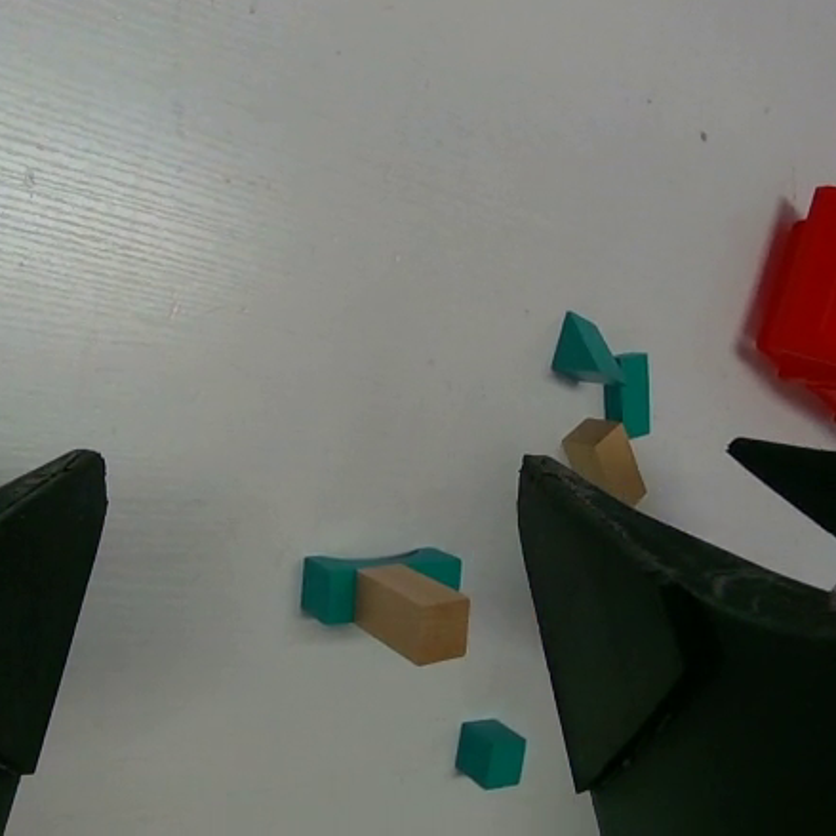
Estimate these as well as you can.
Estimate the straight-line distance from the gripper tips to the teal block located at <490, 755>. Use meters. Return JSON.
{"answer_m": 0.309}

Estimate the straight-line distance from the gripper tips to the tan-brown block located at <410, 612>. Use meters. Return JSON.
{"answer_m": 0.171}

